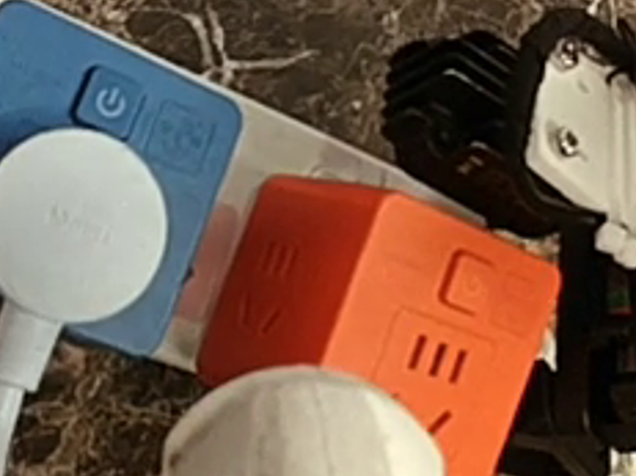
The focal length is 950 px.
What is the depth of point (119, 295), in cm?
17.3
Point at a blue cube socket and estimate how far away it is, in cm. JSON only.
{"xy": [45, 72], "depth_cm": 18.4}
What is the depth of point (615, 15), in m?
0.535
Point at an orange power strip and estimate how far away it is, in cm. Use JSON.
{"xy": [364, 282], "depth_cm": 20.1}
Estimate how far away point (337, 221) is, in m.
0.209
